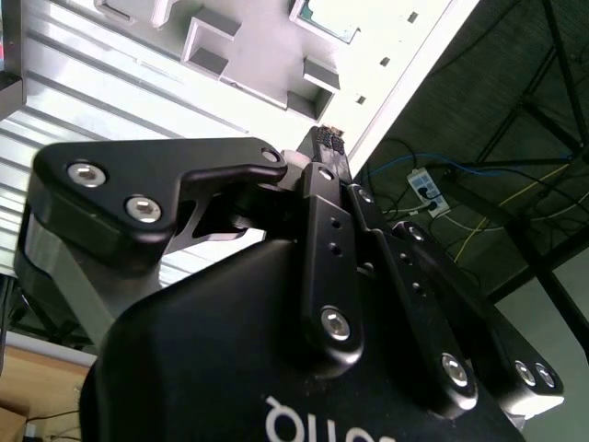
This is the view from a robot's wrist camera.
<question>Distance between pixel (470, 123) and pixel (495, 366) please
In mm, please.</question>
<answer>~1288 millimetres</answer>
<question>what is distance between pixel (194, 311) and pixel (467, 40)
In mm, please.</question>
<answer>~1242 millimetres</answer>
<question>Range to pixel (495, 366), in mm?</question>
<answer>~96 millimetres</answer>
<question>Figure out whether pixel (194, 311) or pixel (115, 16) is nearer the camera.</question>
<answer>pixel (194, 311)</answer>
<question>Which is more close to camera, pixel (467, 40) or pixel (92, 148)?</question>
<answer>pixel (92, 148)</answer>
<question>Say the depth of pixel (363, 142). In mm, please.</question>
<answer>~374 millimetres</answer>
